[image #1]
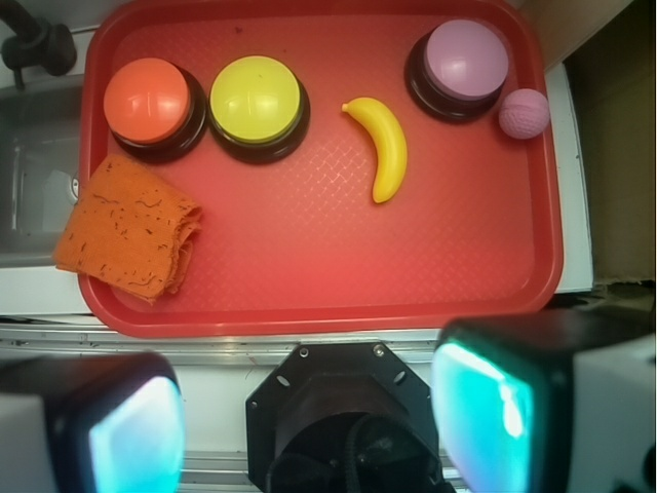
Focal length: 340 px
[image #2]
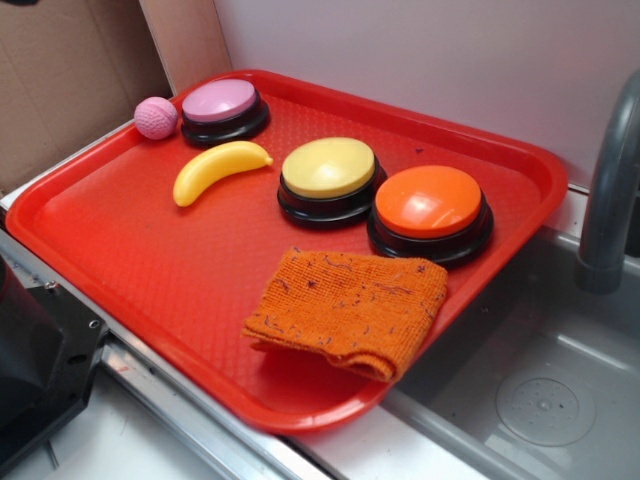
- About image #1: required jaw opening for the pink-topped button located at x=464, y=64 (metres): 0.070
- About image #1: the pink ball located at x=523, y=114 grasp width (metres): 0.039
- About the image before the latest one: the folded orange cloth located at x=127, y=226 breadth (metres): 0.098
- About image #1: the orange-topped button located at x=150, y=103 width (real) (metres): 0.071
